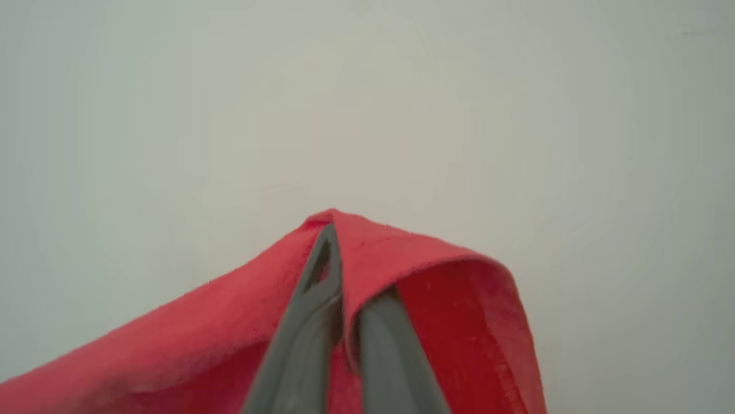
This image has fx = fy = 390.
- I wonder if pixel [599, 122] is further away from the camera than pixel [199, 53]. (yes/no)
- No.
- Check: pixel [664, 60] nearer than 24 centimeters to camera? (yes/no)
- No.
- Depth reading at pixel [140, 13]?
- Pixel [140, 13] sits about 47.0 centimeters away.
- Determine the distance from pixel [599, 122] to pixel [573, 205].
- Just about 7.6 centimeters.
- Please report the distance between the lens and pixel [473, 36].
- It's roughly 36.9 centimeters from the lens.
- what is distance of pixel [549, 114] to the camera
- About 35.5 centimeters from the camera.
